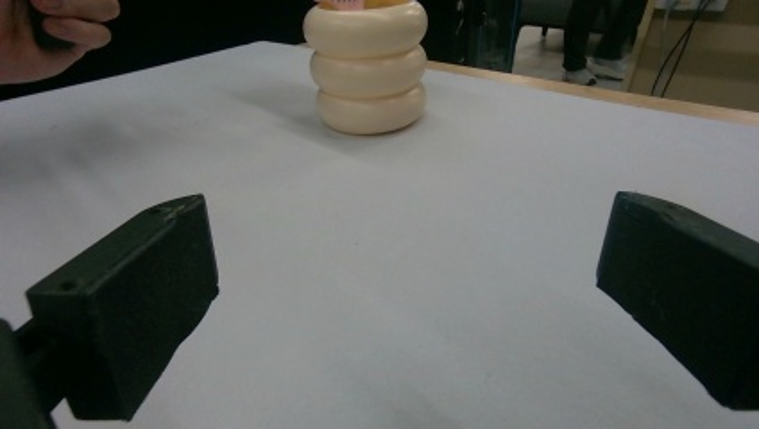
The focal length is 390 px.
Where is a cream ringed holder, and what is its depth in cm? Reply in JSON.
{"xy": [369, 68], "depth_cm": 30.4}
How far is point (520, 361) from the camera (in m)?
0.157
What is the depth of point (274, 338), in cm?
17.4
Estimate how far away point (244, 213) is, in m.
0.255
